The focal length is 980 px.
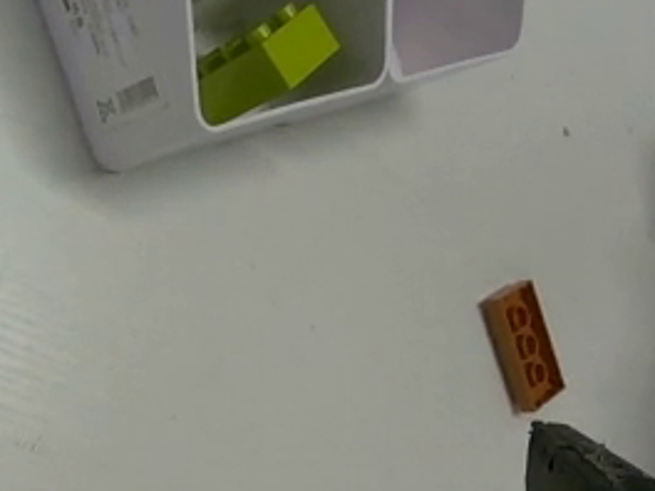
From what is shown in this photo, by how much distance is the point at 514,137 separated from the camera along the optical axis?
21.81 inches

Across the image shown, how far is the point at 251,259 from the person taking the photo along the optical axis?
0.415 meters

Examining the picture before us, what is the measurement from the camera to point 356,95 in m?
0.375

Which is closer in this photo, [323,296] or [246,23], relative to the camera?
[246,23]

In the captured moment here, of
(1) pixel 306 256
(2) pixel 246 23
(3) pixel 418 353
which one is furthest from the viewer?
(3) pixel 418 353

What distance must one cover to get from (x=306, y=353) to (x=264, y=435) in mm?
43

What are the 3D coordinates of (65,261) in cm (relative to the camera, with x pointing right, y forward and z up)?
(-9.6, 35.6, -0.6)

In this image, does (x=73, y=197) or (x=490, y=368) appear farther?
(x=490, y=368)

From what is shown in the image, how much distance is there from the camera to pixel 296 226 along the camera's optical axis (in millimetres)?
435

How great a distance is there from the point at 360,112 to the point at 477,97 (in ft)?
0.303

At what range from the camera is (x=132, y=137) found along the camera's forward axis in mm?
347

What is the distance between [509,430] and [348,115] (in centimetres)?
18.6

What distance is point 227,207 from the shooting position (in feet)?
1.347

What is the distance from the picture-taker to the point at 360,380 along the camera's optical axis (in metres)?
0.446

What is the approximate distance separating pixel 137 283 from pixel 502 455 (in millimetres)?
230

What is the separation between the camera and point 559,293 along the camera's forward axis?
0.561 metres

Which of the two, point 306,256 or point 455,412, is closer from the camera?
point 306,256

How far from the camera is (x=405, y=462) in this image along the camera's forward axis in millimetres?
457

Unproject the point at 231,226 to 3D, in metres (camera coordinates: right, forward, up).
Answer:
(-0.040, 0.411, 0.007)

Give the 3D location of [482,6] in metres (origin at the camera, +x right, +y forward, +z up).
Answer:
(0.068, 0.445, 0.105)

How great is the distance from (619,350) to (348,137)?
23.9 centimetres

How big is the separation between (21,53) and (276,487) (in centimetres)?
19.9

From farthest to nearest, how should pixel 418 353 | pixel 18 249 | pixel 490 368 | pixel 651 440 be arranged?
1. pixel 651 440
2. pixel 490 368
3. pixel 418 353
4. pixel 18 249
